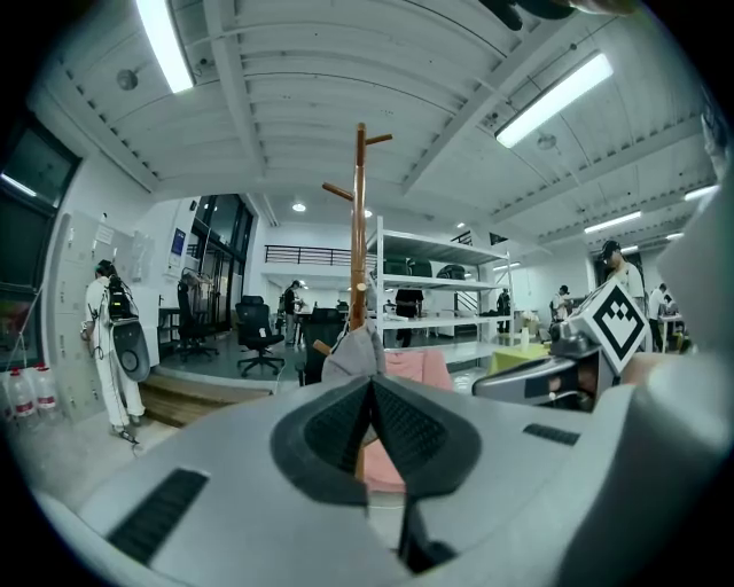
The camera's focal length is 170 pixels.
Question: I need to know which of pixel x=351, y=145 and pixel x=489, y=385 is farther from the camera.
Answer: pixel x=351, y=145

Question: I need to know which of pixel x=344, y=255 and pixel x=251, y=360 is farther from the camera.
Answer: pixel x=344, y=255

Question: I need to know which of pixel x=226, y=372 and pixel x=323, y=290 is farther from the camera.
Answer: pixel x=323, y=290

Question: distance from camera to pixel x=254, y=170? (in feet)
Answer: approximately 5.0 feet

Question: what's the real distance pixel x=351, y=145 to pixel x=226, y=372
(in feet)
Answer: approximately 9.6 feet

